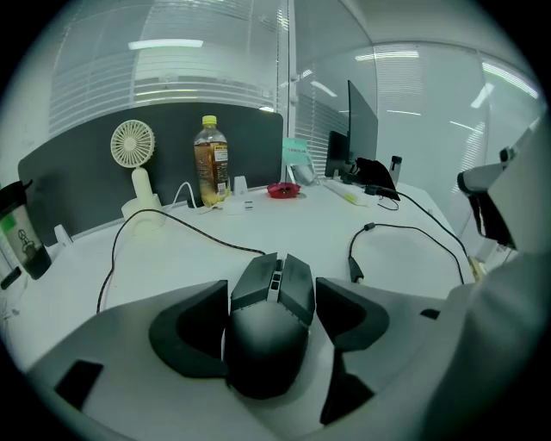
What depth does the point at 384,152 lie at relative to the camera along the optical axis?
1.044 metres

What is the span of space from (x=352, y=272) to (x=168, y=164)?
38.3 cm

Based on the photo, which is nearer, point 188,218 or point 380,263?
point 380,263

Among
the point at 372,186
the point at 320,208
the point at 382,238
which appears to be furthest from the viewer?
the point at 372,186

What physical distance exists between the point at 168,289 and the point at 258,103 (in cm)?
51.4

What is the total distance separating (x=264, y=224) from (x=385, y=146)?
5.273 ft

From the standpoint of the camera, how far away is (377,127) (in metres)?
0.691

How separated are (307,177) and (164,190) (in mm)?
451

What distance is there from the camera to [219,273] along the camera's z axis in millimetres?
134

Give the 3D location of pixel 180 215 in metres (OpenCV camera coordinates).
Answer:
(-0.209, -0.007, 0.251)

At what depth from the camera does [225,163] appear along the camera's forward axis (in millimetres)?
258

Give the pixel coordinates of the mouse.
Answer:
(266, 344)

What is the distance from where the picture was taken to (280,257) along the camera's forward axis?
0.530 ft

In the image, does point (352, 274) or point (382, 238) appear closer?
point (352, 274)

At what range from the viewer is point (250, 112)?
0.964 feet

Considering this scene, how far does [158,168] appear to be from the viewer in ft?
0.718

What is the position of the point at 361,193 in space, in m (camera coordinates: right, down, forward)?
(0.262, -0.077, 0.349)

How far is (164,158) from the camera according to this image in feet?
0.718
